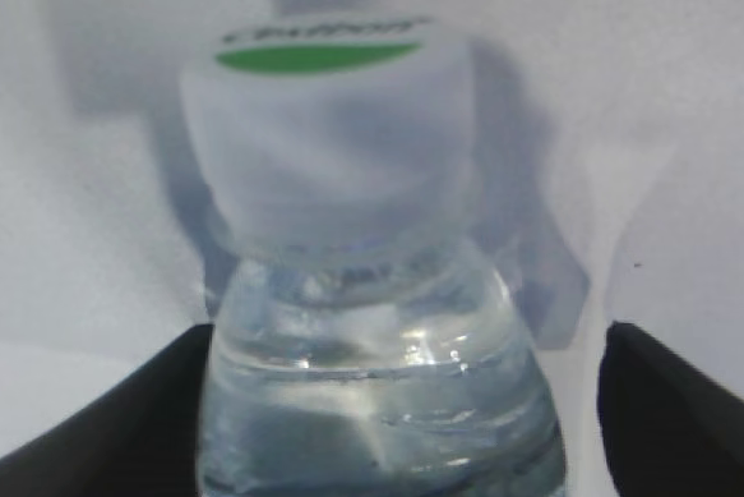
Need the left-right offset of the bottle wrt the fingertips. [inches] The side offset from the fingertips to the bottle works out to 0.2 inches to the left.
